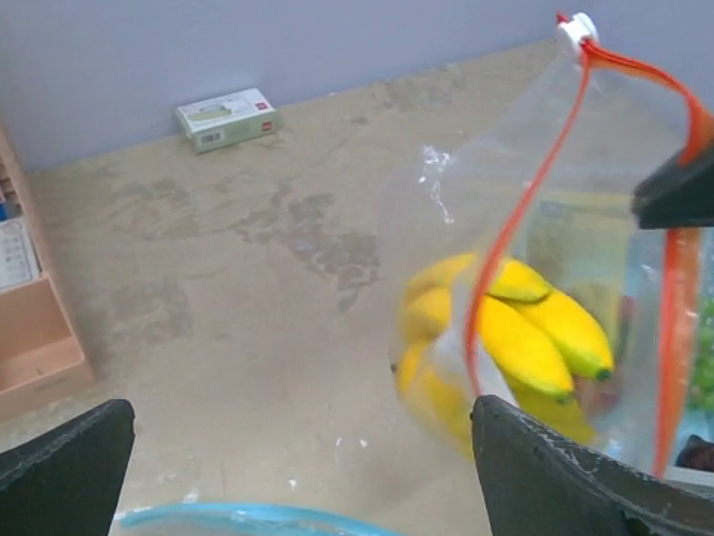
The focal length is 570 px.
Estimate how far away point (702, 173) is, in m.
0.20
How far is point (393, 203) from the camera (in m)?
0.67
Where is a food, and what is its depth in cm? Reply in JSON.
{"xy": [558, 315], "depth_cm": 27.9}
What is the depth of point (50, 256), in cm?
56.0
